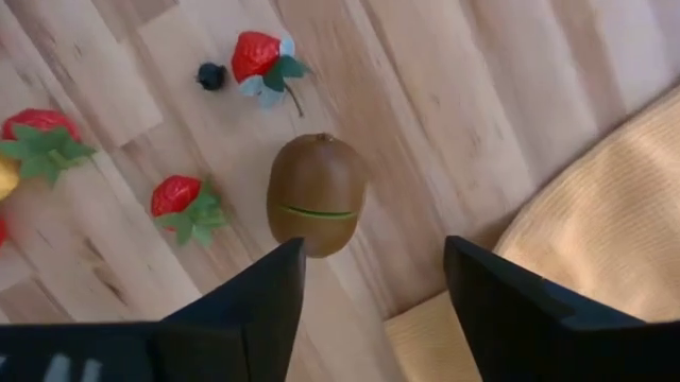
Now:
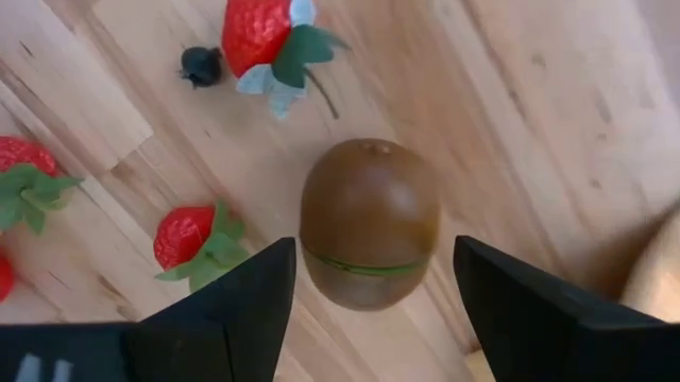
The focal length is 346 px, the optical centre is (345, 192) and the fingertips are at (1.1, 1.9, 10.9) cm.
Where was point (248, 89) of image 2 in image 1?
[244, 91]
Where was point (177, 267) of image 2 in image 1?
[170, 217]
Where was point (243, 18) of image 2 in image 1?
[249, 46]
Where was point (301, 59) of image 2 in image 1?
[283, 75]
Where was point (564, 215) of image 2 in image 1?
[453, 207]
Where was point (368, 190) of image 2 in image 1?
[319, 162]
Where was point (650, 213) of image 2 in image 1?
[508, 210]
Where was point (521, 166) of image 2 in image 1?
[425, 170]
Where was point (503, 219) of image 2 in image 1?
[413, 206]
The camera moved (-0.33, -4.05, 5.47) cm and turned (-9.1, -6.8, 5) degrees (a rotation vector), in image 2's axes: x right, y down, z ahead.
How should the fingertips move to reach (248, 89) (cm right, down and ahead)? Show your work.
In image 1: (244, 91)
Lens distortion: small
With the camera's turn undone = (244, 91) rotated by (9.1, 6.8, -5) degrees = (272, 40)
Disparity in y = 40 - 89 = -49 px
Pixels from centre = 40 - 192 = -152 px
Depth = (focal length * move down - pixels from centre * move ahead) / disparity = (346 * (-4.05) - (-152) * 5.47) / (-49) = (-1401.3 - (-831.44)) / (-49) = -569.86 / (-49) = 11.6 cm
Right of the camera = (x - centre x) * depth / focal length = (248 - 345) * 11.6 / 346 = -3.3 cm
Down from the camera = (y - centre y) * depth / focal length = (89 - 192) * 11.6 / 346 = -3.5 cm
Offset = (right, down, depth) - fingertips = (-3.3, -3.5, 11.6) - (1.1, 1.9, 10.9) = (-4.4, -5.4, 0.7) cm
Would closing now pinch that exact spot? no
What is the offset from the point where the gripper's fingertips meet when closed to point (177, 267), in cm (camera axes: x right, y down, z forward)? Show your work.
In image 1: (170, 217)
Lens distortion: small
With the camera's turn undone = (170, 217) rotated by (9.1, 6.8, -5) degrees = (219, 175)
Disparity in y = 175 - 267 = -92 px
Pixels from centre = 175 - 192 = -17 px
Depth = (focal length * move down - pixels from centre * move ahead) / disparity = (346 * (-4.05) - (-17) * 5.47) / (-92) = (-1401.3 - (-92.99)) / (-92) = -1308.31 / (-92) = 14.2 cm
Right of the camera = (x - centre x) * depth / focal length = (177 - 345) * 14.2 / 346 = -6.9 cm
Down from the camera = (y - centre y) * depth / focal length = (267 - 192) * 14.2 / 346 = 3.1 cm
Offset = (right, down, depth) - fingertips = (-6.9, 3.1, 14.2) - (1.1, 1.9, 10.9) = (-8.0, 1.2, 3.3) cm
Would closing now pinch that exact spot? no
